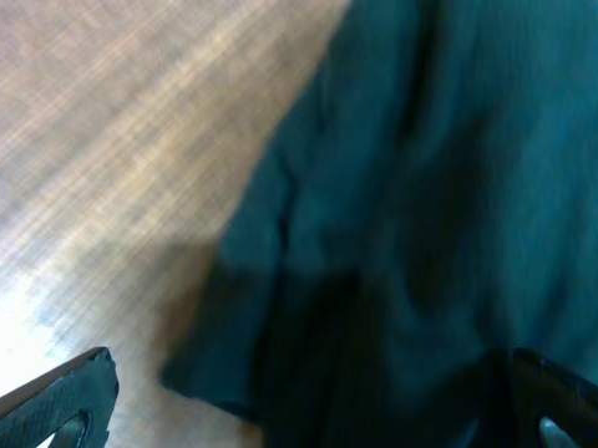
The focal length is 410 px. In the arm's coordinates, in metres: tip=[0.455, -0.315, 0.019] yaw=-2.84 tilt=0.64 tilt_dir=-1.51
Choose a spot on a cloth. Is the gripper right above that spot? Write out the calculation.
Cloth: pixel (472, 222)
Where the gripper would land: (301, 358)
Gap right in the picture ≈ 0.037 m
Gap up in the picture ≈ 0.035 m
Picture right, in the arm's axes = (cos(yaw), sin(yaw)) = (cos(-2.84), sin(-2.84)) = (-0.955, -0.297)
Picture up, in the arm's axes = (-sin(yaw), cos(yaw)) = (0.297, -0.955)
Move = gap right * picture right + gap up * picture up = 0.037 * (-0.955, -0.297) + 0.035 * (0.297, -0.955) = (-0.025, -0.044) m
Goal = tip + move = (0.455, -0.315) + (-0.025, -0.044) = (0.430, -0.359) m
Length of the move = sqrt((-0.025)^2 + (-0.044)^2) = 0.051 m
Lined up (within 0.02 m)? 0.051 >= 0.02, so no
